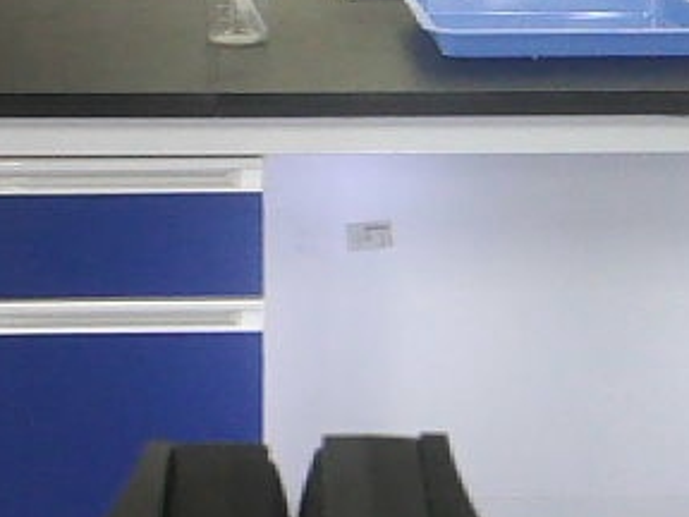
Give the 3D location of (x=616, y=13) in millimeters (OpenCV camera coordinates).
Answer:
(314, -285, 1385)

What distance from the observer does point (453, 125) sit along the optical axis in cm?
108.2

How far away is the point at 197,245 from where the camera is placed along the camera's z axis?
3.679ft

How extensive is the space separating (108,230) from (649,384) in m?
0.831

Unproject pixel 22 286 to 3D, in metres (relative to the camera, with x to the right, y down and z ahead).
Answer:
(-0.308, 0.027, 1.120)

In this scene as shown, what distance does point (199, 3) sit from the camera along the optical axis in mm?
1455

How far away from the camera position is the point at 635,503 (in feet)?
5.511

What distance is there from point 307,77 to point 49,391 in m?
0.399

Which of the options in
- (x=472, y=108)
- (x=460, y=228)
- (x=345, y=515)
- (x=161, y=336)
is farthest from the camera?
(x=460, y=228)

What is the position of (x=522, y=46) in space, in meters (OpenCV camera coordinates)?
(0.175, -0.208, 1.170)

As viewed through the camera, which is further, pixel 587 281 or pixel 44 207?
pixel 587 281

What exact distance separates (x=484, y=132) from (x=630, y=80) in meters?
0.148

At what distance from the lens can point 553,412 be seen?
1619 millimetres

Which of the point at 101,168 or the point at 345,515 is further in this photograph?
the point at 101,168

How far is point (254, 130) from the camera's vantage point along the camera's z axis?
3.506 feet

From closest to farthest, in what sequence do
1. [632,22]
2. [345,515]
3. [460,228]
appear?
1. [345,515]
2. [632,22]
3. [460,228]

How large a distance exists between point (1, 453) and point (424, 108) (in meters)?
0.542

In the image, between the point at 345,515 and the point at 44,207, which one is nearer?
the point at 345,515

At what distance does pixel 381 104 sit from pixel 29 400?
455mm

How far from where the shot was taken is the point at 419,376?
1.584 m

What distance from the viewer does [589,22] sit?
4.471ft

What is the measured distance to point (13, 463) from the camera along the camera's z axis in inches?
46.61

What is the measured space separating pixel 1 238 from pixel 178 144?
0.636ft
